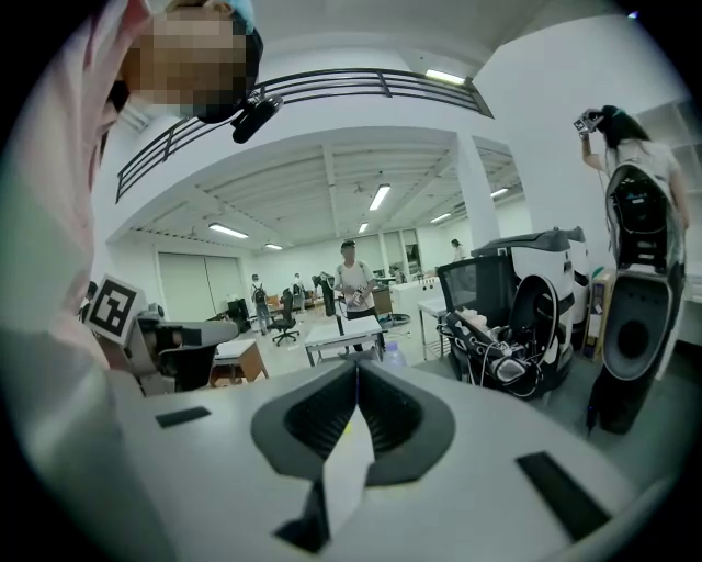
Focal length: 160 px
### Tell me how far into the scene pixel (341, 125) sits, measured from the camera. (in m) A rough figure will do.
1.2 m

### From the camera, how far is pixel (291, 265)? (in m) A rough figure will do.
4.7 m

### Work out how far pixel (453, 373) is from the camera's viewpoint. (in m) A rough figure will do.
1.2 m

